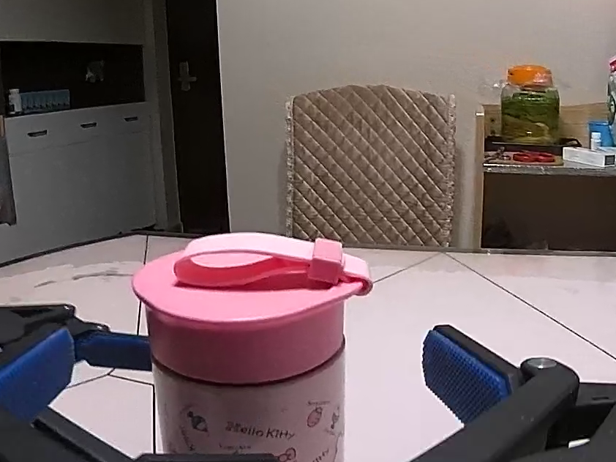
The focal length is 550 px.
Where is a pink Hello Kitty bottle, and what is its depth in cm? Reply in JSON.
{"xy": [242, 310], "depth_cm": 18.5}
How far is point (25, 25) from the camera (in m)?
2.337
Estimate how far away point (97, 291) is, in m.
0.583
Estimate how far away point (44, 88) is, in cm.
273.6
